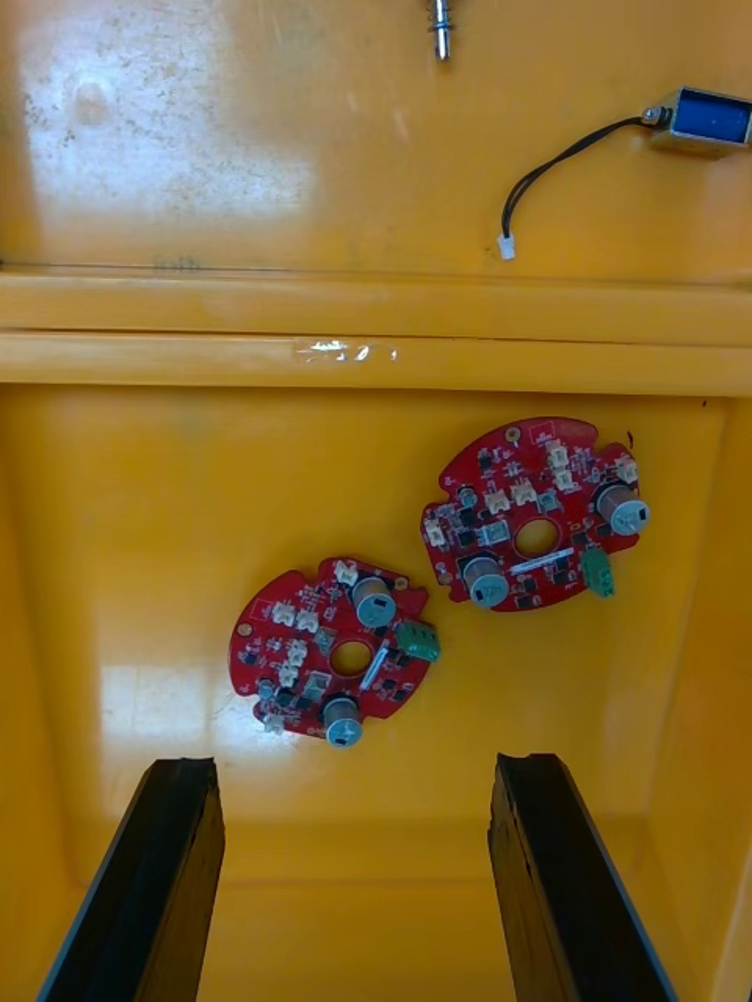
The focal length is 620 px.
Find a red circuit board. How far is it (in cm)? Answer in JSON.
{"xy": [489, 492], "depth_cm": 24.9}
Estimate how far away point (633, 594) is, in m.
0.280
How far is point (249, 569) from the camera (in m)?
0.271
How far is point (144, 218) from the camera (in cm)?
23.0
